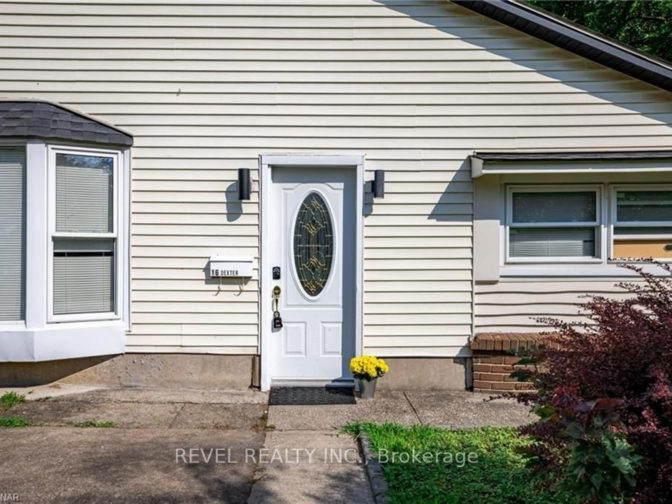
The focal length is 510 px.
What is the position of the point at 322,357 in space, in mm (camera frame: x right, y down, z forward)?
(-152, 1183, 5690)

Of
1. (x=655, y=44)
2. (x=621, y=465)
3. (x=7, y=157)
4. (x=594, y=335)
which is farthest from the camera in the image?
(x=655, y=44)

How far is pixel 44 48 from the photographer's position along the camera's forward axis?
552 cm

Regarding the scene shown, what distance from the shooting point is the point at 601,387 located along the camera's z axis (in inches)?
95.1

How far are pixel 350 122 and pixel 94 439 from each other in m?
3.97

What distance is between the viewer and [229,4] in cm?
558

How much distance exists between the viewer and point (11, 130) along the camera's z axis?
16.6 ft

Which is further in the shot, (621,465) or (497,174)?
(497,174)

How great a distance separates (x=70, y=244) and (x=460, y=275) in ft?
13.9

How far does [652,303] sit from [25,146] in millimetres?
5586

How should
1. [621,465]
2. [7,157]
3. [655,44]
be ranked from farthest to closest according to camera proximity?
1. [655,44]
2. [7,157]
3. [621,465]

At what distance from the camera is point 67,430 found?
4.32m

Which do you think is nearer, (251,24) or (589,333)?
(589,333)

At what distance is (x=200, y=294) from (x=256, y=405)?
137 cm

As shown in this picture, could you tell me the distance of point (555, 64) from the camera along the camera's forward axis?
18.6ft

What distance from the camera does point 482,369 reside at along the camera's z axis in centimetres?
558

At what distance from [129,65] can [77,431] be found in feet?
12.5

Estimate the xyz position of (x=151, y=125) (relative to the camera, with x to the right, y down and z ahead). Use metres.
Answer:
(-2.04, -1.40, 5.56)

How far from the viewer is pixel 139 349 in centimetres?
555

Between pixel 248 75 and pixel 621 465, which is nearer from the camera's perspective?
pixel 621 465

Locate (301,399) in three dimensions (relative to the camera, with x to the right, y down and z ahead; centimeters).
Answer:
(-36, 154, 528)

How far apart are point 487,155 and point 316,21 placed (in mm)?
2387

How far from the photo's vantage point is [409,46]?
565 cm
